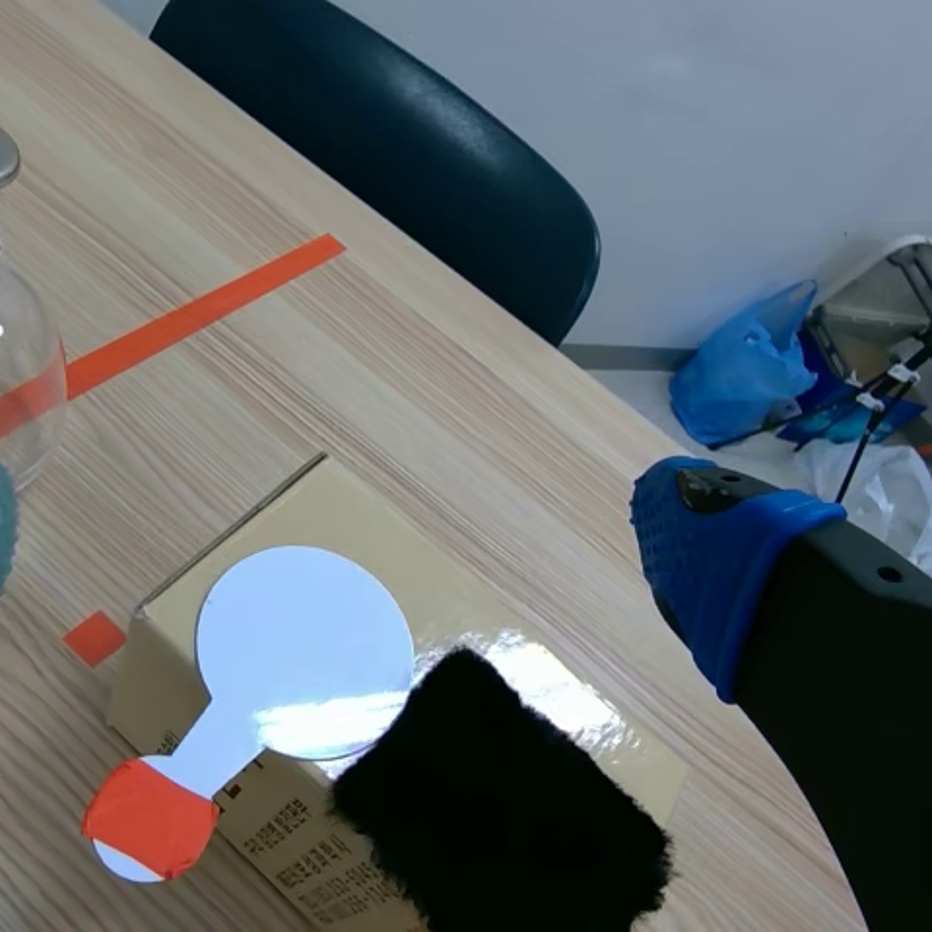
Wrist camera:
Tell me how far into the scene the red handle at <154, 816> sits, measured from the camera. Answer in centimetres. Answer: About 19 cm.
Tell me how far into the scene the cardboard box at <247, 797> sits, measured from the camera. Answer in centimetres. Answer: About 25 cm.
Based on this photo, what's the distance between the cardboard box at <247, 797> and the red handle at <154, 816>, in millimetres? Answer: About 61 mm.
